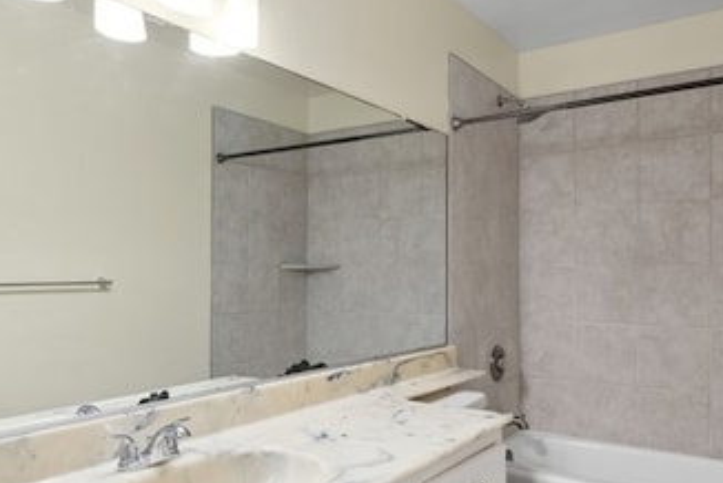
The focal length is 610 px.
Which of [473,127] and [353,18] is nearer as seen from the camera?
[353,18]

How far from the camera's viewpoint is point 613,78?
315 centimetres

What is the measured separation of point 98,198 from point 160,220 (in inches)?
6.8

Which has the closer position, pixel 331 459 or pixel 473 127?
pixel 331 459

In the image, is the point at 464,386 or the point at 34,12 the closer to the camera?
the point at 34,12

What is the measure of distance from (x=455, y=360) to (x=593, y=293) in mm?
928

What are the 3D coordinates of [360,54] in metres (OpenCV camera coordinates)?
(-0.01, -0.64, 2.17)

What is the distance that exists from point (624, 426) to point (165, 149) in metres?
2.56

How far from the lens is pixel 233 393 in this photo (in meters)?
1.55

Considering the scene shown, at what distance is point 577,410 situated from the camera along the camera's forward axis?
3.10 metres

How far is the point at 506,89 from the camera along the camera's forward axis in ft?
10.5

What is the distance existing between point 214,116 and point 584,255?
2149 mm

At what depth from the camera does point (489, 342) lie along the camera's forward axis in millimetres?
2911

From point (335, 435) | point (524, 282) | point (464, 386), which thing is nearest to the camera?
point (335, 435)

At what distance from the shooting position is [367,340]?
7.01 ft

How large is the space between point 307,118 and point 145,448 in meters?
1.12

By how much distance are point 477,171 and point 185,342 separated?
1.76m

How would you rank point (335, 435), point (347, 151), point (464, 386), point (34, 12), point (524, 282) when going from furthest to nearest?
point (524, 282)
point (464, 386)
point (347, 151)
point (335, 435)
point (34, 12)

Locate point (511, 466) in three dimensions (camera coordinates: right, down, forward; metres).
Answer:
(0.65, 1.00, 2.69)

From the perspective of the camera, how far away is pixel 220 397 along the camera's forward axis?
1503mm

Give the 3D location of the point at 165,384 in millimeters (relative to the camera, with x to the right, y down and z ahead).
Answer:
(-478, 348, 1427)

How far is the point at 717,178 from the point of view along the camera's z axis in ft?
9.45

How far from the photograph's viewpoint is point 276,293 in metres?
1.81
